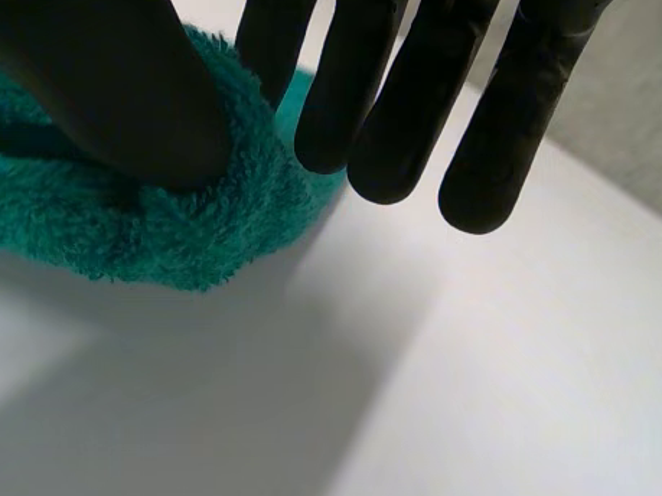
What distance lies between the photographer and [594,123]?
0.59 meters

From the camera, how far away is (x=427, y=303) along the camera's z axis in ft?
1.07

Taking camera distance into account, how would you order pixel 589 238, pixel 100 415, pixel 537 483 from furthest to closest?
1. pixel 589 238
2. pixel 537 483
3. pixel 100 415

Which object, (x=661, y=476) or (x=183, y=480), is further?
(x=661, y=476)

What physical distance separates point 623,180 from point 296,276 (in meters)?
0.46

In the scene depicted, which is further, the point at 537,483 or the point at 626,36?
the point at 626,36

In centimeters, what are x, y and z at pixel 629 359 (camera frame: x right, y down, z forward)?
(20.0, 7.5, 39.6)

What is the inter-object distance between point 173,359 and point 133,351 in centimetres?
1.7

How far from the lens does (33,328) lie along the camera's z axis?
215mm

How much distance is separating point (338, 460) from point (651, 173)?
50.4 cm

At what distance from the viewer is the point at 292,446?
238 millimetres

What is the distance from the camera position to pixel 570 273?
0.42 meters

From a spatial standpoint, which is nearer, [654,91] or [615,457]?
[615,457]

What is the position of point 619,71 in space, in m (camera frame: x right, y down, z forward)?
(0.284, -0.174, 0.563)

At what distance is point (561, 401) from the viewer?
335 mm

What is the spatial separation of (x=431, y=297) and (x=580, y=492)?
122 mm

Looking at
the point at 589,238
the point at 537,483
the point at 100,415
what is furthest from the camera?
the point at 589,238

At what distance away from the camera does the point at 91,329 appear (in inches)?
8.84

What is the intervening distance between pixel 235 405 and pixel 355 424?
5.7cm

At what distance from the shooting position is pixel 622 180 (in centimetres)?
60.8

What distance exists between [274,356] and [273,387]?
1.4 cm

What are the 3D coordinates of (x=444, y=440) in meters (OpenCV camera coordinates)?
(0.054, 0.091, 0.279)

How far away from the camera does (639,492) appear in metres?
0.32
